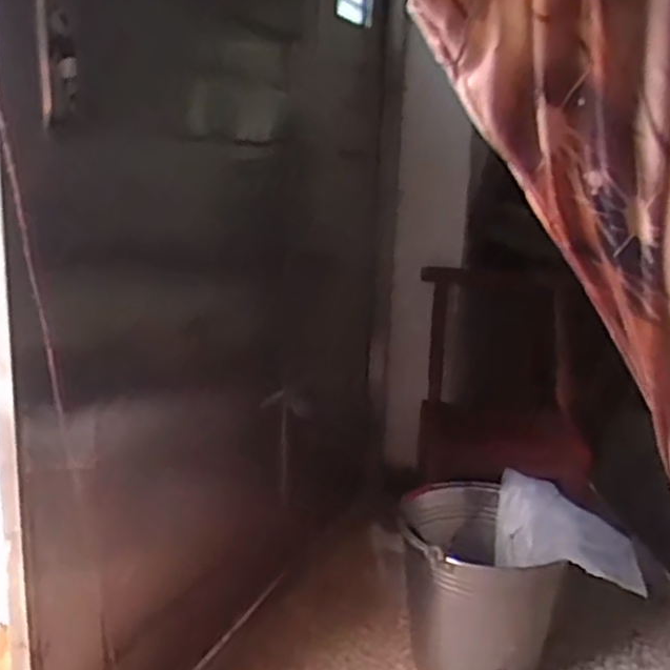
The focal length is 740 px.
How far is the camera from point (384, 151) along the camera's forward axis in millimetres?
1586

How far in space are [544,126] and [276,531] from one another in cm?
188.3

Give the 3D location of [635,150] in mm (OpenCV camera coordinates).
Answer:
(81, -49, 203)

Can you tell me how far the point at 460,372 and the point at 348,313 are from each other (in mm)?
332

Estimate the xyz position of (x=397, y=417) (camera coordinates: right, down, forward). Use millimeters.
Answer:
(170, 227, 2048)

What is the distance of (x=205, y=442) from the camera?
1886 millimetres

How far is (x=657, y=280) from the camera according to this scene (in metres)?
0.208

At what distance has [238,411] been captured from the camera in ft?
6.293

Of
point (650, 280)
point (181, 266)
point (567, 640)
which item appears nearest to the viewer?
point (650, 280)

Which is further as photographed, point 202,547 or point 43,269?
point 202,547

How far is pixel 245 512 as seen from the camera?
77.22 inches

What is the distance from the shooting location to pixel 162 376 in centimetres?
180.4

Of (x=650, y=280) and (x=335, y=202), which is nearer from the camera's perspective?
(x=650, y=280)

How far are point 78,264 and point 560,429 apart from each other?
3.755ft

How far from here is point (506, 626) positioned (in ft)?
4.204

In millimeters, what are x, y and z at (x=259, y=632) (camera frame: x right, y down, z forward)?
(-145, 568, 1403)

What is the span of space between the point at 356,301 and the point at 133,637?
0.946m

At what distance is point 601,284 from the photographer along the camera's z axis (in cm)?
23.8

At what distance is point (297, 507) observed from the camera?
2.018m

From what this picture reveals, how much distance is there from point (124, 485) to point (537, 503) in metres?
0.941

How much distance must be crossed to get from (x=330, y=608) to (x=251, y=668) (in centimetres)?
24.7

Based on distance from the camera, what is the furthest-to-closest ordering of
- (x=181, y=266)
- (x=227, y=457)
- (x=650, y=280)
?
1. (x=227, y=457)
2. (x=181, y=266)
3. (x=650, y=280)

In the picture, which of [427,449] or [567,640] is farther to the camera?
[427,449]
